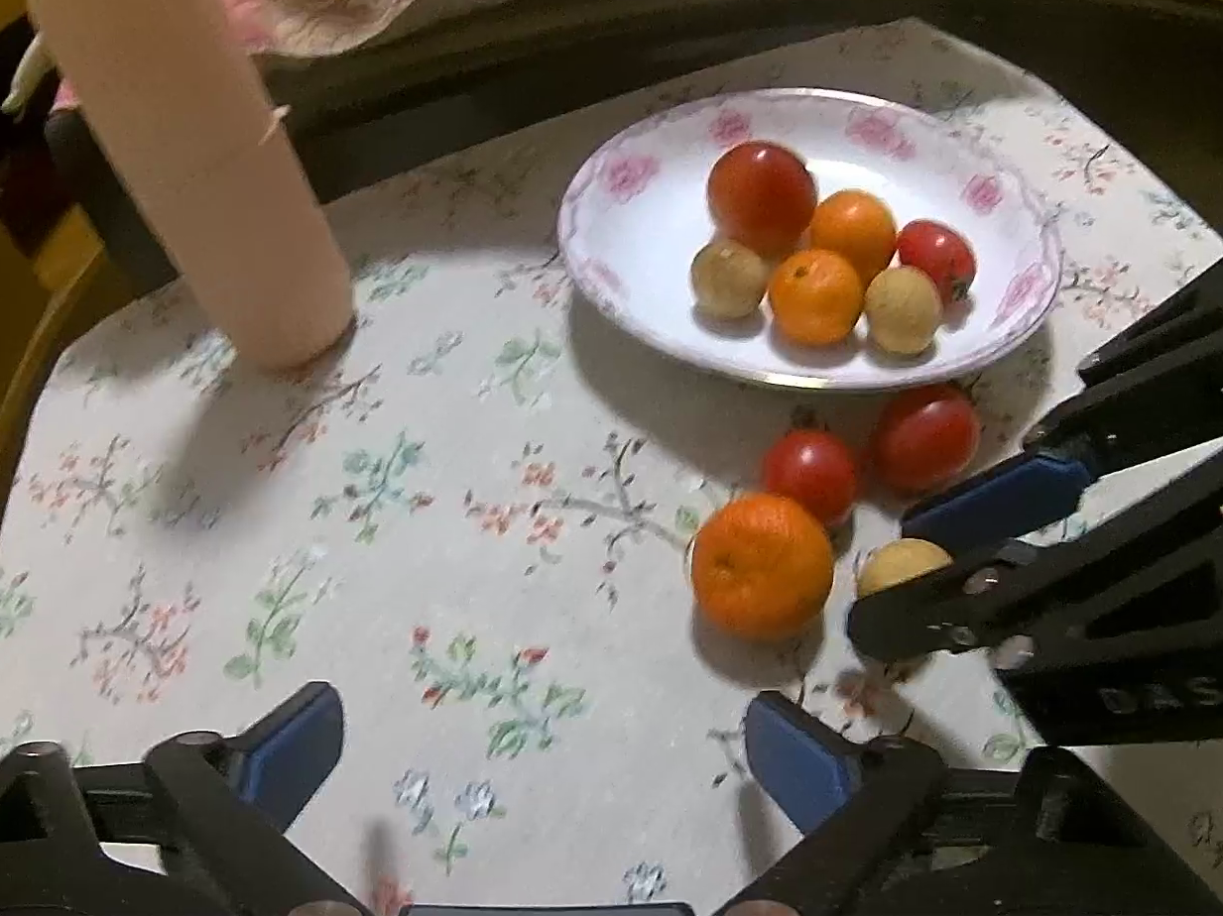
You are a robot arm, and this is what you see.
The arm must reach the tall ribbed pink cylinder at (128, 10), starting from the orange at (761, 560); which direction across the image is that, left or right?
Left.
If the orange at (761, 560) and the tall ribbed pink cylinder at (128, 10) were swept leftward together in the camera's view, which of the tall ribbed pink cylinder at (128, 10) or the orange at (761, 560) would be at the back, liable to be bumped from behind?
The orange.
